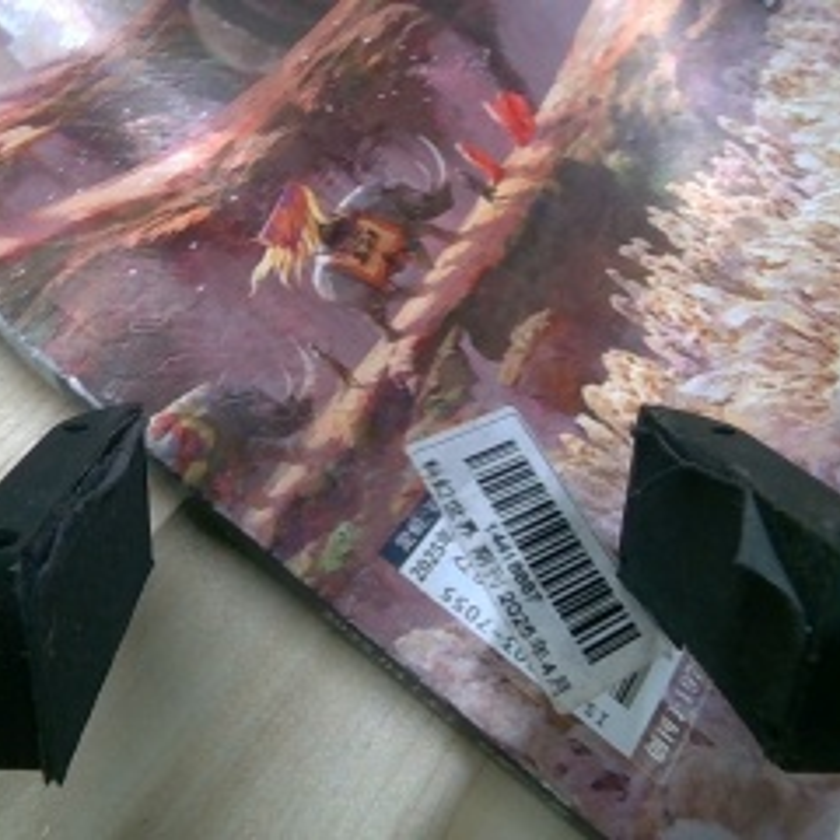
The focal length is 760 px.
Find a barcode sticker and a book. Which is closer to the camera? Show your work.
Barcode sticker: at (540, 561), depth ≈ 10.3 cm
Book: at (365, 229), depth ≈ 12.7 cm
Compare the depths: 10.3 < 12.7
Closer to the camera: barcode sticker
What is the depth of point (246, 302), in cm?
11.7
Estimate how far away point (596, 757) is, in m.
0.094
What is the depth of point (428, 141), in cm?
14.0
